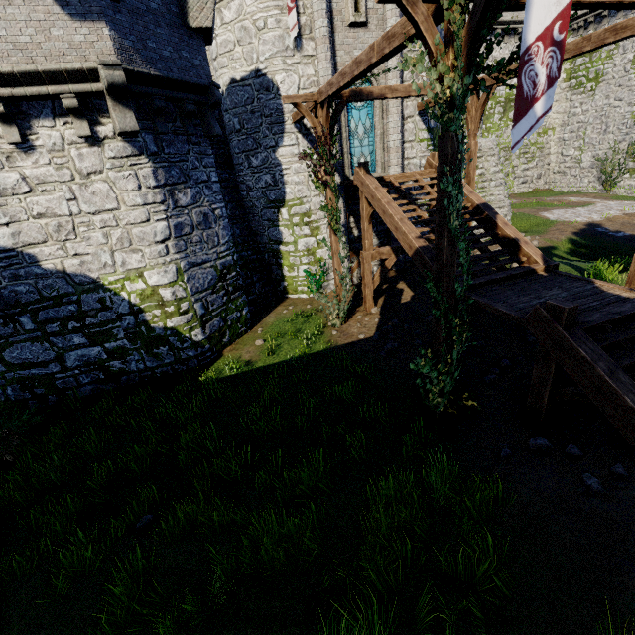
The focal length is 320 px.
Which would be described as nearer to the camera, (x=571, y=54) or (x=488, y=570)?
(x=488, y=570)

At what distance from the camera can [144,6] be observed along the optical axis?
781 centimetres

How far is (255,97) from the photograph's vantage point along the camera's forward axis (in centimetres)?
1286

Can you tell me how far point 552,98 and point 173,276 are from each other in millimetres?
9798

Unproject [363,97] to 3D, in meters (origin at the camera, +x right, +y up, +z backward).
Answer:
(1.46, 6.94, -10.02)

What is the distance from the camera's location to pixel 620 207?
21266mm

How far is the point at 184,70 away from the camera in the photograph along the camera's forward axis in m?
8.92

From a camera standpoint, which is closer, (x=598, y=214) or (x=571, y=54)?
(x=571, y=54)

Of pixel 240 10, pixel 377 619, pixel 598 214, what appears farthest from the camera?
pixel 598 214

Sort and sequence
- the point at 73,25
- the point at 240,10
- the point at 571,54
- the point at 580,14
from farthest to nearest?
the point at 580,14 → the point at 240,10 → the point at 571,54 → the point at 73,25

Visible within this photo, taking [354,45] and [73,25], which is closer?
[73,25]

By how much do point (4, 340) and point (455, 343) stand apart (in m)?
12.1

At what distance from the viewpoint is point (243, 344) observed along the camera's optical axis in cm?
1224

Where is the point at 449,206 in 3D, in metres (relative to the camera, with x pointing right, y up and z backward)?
(2.27, 1.89, -5.43)

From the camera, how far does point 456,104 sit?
477 centimetres

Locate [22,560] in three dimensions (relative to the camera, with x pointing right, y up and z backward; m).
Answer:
(-4.88, -4.01, -5.25)

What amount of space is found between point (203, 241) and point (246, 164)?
570 cm

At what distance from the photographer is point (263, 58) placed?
12.1 meters

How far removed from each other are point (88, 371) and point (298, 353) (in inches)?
264

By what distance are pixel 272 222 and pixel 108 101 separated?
794 cm

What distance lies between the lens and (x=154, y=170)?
8.94 meters

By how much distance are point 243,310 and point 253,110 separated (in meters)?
8.27

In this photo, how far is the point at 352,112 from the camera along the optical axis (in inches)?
535
